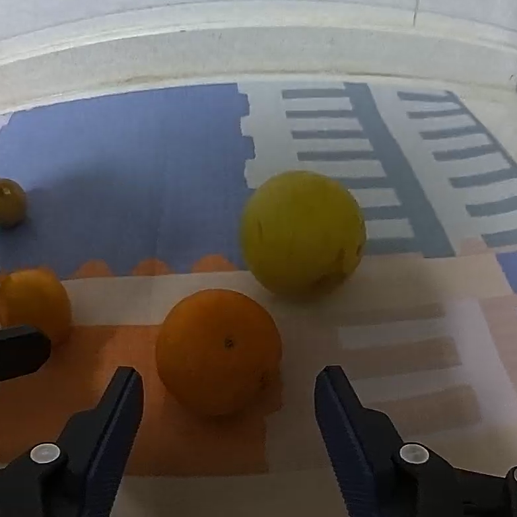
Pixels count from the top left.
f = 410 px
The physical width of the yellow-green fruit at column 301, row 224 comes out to 0.046m.
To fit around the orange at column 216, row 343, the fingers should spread 0.040m.
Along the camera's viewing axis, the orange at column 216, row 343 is 0.117m out.
